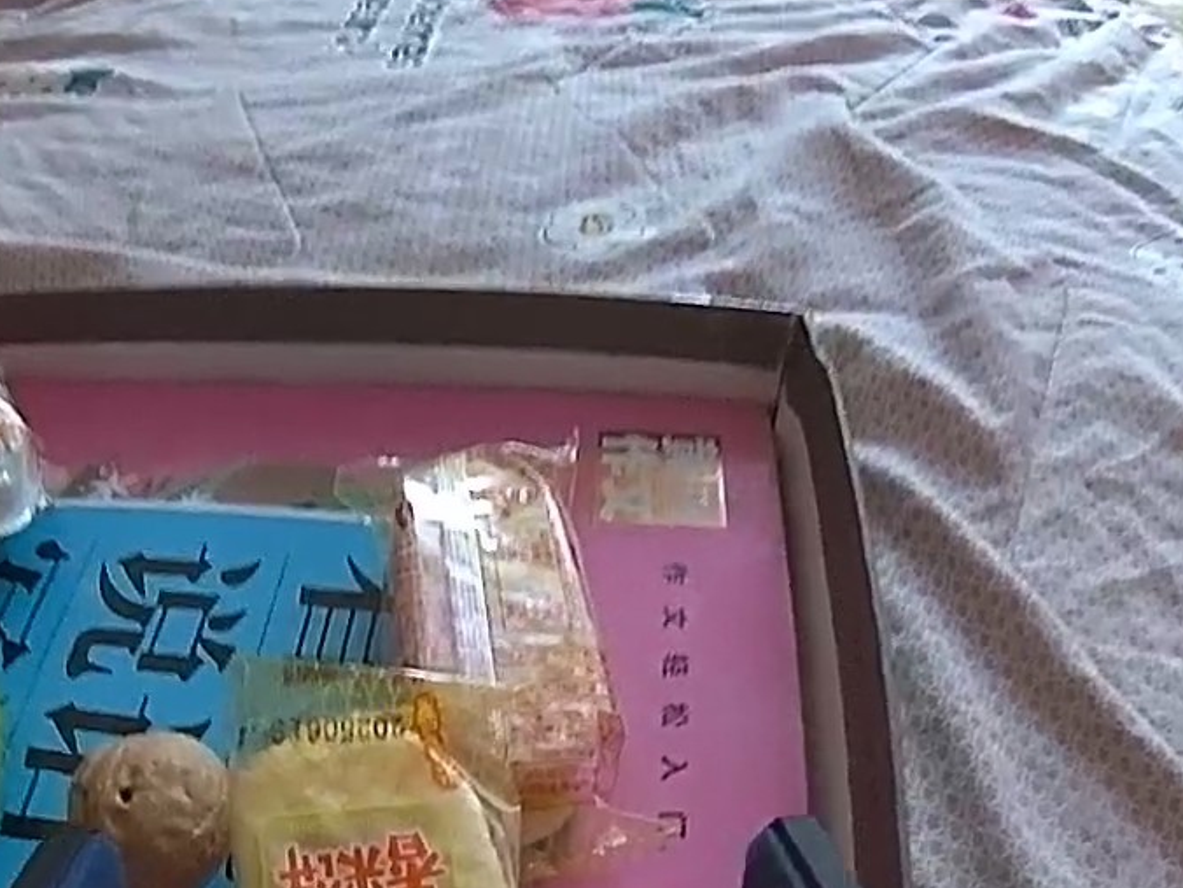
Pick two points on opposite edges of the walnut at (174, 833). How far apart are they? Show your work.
Physical size ≈ 3.1 cm
Edge pixels: (116, 741), (206, 883)
Apparent size = √((206 - 116)² + (883 - 741)²) = 168 px
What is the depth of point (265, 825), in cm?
15.3
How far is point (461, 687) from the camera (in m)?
0.170
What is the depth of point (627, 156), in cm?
37.0
